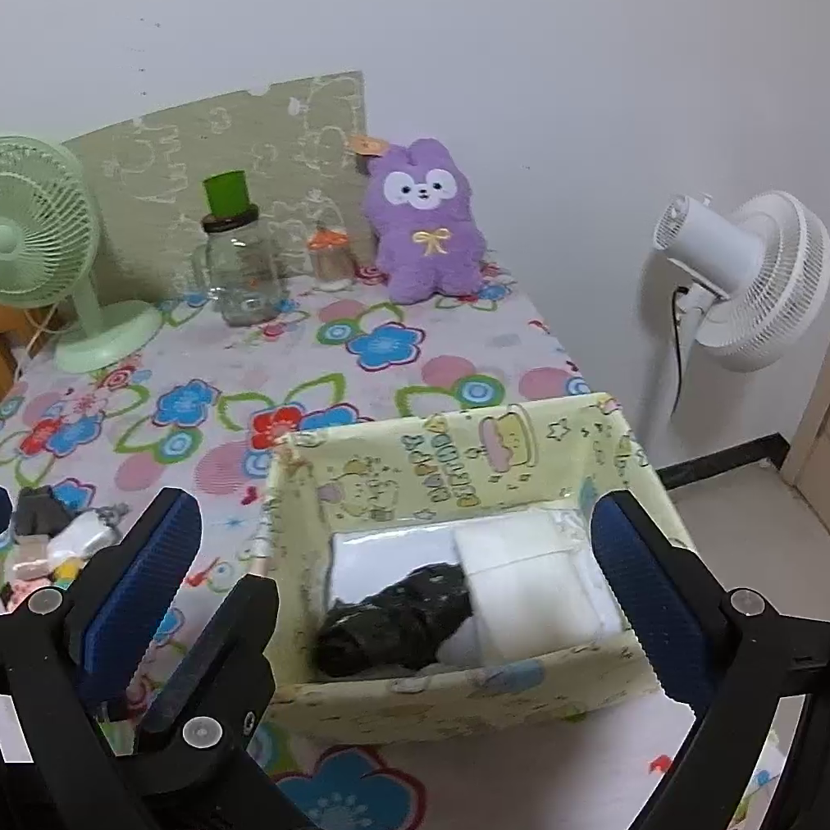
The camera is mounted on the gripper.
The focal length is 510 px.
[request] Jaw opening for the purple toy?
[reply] Roughly 11.9 cm
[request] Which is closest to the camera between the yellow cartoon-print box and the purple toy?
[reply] The yellow cartoon-print box
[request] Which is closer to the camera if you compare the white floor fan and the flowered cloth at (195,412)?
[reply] The flowered cloth
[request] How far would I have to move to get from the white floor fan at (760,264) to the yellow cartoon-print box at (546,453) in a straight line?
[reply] Roughly 54.4 cm
